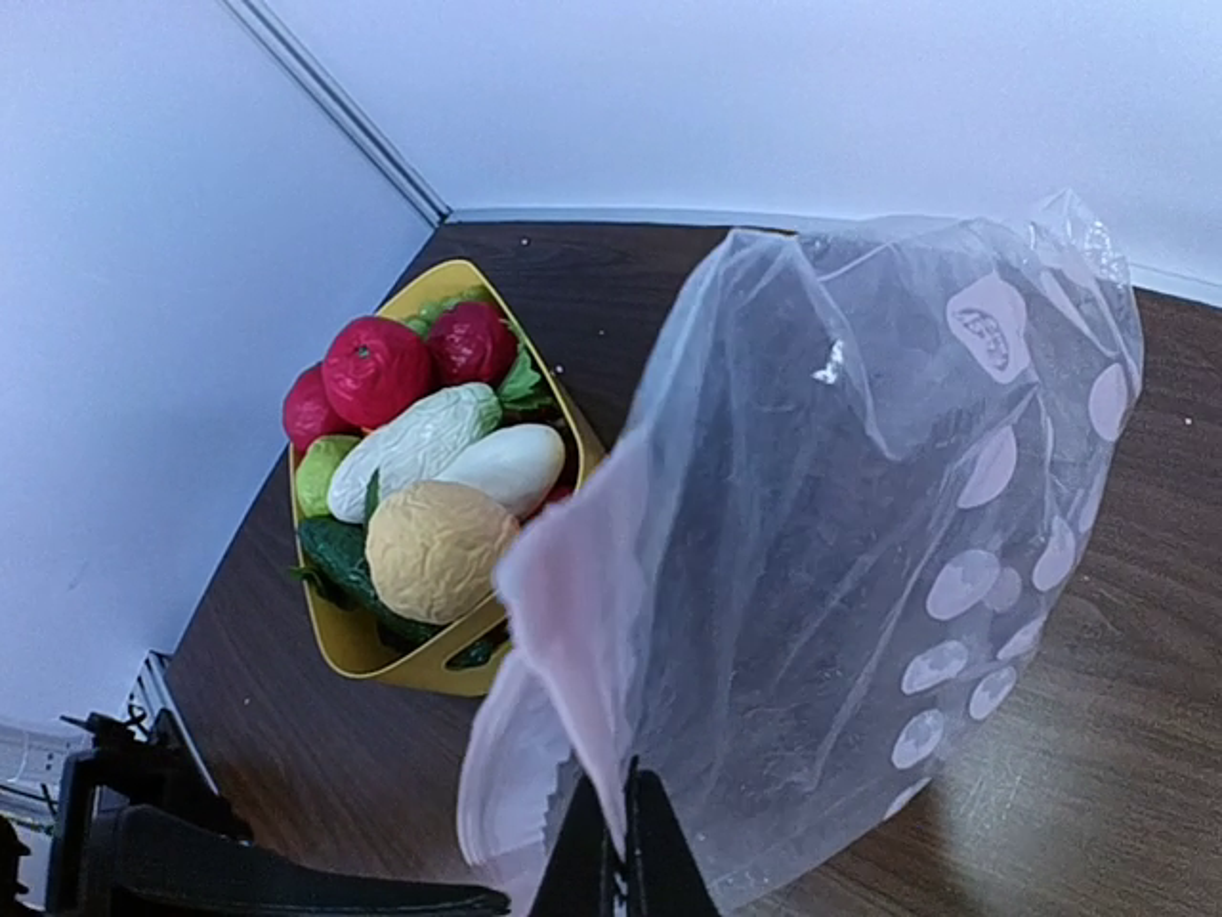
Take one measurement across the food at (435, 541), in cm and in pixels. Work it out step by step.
True span ≈ 7.2 cm
Opposite edges: (401, 614), (463, 485)
Apparent span = √((463 - 401)² + (614 - 485)²) = 143 px
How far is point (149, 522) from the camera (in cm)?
64.7
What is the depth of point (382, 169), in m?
0.77
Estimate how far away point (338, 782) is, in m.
0.44
